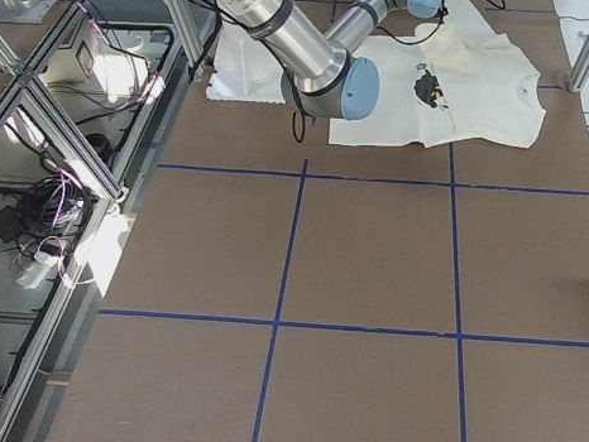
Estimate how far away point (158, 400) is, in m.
0.931
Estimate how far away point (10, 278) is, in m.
1.855
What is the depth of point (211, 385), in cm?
94.7
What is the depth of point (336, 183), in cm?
123.5
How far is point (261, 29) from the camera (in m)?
0.733
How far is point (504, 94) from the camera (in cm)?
143.2
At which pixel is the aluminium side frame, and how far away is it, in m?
(62, 144), 1.748 m
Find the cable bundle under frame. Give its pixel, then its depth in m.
(42, 222), 1.956 m
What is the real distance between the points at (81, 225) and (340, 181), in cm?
135.7
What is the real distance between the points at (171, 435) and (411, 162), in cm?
83.4
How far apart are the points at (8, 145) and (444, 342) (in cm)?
231.6
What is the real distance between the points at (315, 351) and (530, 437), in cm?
45.0
